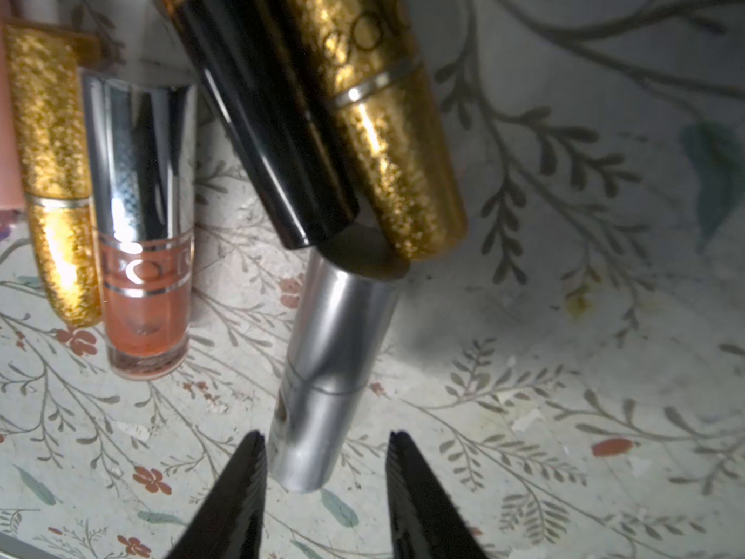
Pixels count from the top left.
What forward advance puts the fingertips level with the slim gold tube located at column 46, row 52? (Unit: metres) 0.019 m
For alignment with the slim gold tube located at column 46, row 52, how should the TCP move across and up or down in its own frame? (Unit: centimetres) 5.8 cm left / 8.8 cm up
